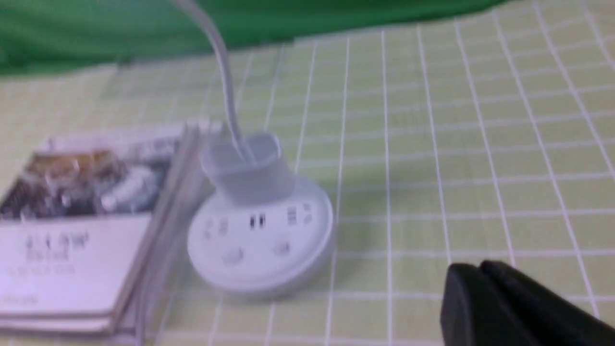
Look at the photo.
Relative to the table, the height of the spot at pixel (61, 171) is 5 cm.
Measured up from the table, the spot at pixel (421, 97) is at 0 cm.
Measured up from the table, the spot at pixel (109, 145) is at 4 cm.
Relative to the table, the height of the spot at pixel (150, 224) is 4 cm.
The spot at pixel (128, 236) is 4 cm above the table.
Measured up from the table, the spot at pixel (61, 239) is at 4 cm.
